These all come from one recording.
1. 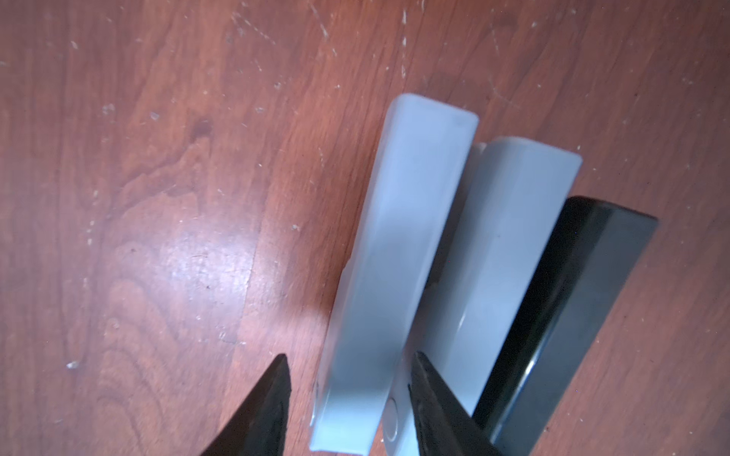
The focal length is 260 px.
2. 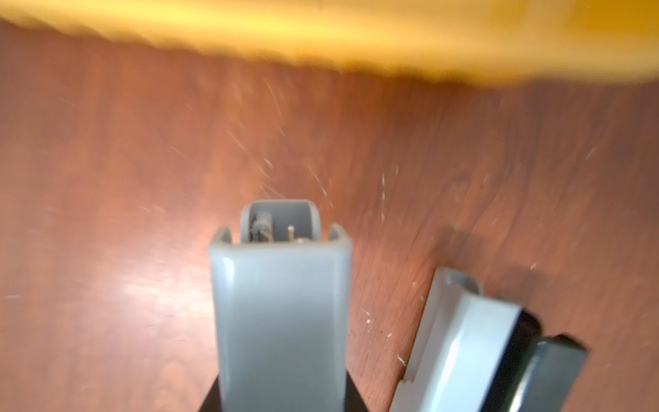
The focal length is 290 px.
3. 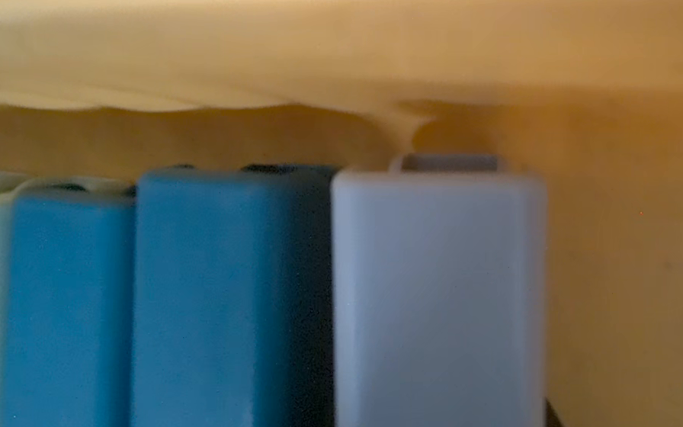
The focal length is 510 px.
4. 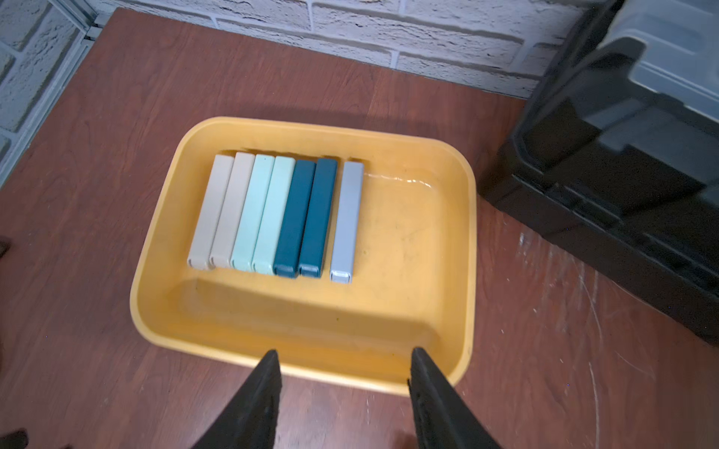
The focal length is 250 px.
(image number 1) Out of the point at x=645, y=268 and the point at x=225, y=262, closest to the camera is the point at x=225, y=262.
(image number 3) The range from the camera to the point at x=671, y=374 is 88 mm.
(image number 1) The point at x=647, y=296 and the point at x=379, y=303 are 165 mm apart.
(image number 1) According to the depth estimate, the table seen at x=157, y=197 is 109 mm from the camera.
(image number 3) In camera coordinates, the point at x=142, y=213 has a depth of 83 mm.
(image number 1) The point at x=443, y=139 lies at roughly 81 mm from the camera.
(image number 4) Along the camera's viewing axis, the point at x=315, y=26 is 396 mm out.
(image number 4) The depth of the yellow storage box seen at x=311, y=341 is 309 mm.
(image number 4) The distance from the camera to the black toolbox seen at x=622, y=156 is 186 mm.
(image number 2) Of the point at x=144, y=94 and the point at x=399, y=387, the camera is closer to the point at x=144, y=94.
